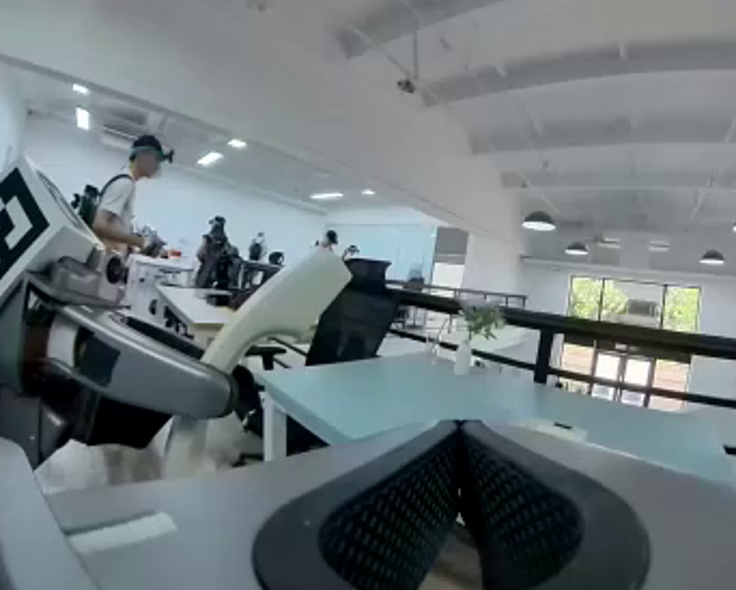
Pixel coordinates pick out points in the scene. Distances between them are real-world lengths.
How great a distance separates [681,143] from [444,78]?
355.4 cm

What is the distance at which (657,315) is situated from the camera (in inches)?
179.69

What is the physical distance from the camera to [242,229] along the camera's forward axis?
646.3 centimetres

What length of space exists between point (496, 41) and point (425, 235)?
3631 millimetres

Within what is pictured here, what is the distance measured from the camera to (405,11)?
2.644 metres

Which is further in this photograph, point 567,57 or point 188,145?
point 188,145

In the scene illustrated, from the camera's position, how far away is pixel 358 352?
1.642 meters

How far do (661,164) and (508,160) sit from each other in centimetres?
279.3

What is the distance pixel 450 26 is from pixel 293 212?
4.812 meters

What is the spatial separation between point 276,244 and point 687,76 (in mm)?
7291

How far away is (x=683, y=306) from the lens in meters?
4.246

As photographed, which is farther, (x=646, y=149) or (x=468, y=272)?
(x=468, y=272)

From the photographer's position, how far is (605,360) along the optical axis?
615.1cm

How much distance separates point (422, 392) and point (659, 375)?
24.039 feet

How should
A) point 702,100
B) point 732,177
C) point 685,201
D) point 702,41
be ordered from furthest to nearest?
point 685,201 > point 732,177 > point 702,100 > point 702,41

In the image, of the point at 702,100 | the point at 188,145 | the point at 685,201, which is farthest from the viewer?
the point at 188,145

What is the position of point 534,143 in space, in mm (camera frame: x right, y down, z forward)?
(2639, -2506, 4453)

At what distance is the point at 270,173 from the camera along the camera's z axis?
615.6 centimetres

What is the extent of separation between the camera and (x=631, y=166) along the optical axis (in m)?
4.105

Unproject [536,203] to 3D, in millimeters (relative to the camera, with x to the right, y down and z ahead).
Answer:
(3511, -1936, 6014)

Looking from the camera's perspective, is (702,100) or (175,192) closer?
(702,100)

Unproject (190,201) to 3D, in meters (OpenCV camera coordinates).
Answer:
(-3.464, -1.691, 6.038)

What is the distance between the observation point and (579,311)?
564.0 cm
